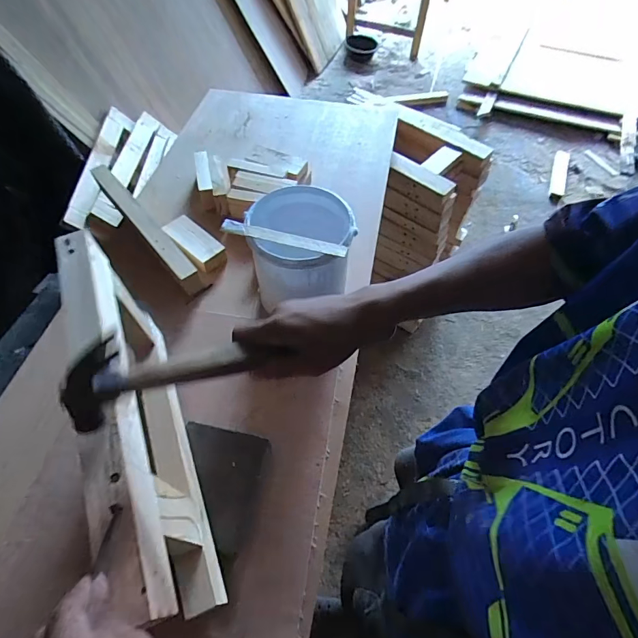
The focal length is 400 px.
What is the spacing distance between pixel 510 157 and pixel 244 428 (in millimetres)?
2425

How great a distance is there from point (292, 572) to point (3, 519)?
0.44m

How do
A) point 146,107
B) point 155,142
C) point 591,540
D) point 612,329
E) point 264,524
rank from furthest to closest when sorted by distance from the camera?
point 146,107 → point 155,142 → point 264,524 → point 612,329 → point 591,540

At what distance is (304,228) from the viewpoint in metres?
0.78

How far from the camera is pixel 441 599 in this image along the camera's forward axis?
397 millimetres

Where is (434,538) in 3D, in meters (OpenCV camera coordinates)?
(0.122, 0.231, 0.422)

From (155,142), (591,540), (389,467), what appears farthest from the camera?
(155,142)

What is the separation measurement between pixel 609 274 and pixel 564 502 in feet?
0.64

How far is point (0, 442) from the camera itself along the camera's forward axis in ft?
2.11

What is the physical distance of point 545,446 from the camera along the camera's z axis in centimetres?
30.9

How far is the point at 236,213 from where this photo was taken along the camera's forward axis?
0.94 meters

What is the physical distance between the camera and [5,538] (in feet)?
1.89

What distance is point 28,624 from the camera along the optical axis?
534 millimetres

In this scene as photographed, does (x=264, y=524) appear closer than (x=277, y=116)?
Yes

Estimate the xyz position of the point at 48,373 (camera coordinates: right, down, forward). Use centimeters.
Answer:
(-48.3, 9.8, 71.3)

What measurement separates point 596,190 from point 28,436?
2.71m

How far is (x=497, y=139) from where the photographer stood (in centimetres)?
244.6

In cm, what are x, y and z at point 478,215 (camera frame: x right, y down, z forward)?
(83.9, -54.2, 209.7)

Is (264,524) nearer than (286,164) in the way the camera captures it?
Yes

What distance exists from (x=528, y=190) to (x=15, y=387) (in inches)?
94.97

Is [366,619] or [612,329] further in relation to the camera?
[366,619]

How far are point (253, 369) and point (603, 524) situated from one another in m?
0.28

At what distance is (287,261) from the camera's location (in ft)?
2.04
